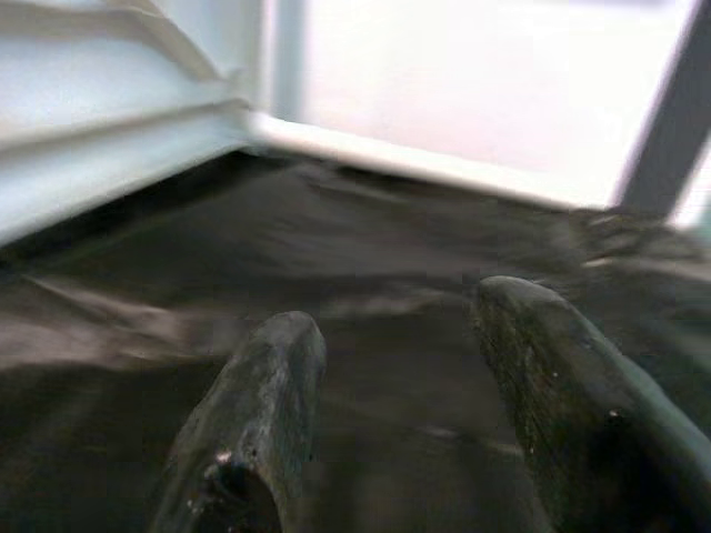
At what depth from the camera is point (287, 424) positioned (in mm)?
69

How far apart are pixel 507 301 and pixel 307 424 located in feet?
0.140

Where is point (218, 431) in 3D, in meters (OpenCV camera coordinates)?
(-0.018, 0.023, 0.060)

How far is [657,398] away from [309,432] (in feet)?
0.183

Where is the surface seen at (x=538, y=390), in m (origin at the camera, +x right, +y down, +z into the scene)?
(0.028, 0.020, 0.068)

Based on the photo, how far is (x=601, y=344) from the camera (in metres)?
0.068

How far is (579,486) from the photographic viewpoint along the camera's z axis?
2.39 inches

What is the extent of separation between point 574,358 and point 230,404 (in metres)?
0.049

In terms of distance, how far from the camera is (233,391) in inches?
2.57

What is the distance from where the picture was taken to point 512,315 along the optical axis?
0.080 meters

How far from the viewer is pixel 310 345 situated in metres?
0.087

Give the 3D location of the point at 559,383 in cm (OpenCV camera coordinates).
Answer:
(2.9, 1.8, 6.5)

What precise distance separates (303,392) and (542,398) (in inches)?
1.55

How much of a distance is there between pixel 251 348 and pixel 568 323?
52 mm

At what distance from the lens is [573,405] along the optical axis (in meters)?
0.061

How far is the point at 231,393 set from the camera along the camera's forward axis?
6.5 centimetres

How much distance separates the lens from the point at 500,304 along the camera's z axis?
8.5 cm

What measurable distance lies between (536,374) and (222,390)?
0.155 ft
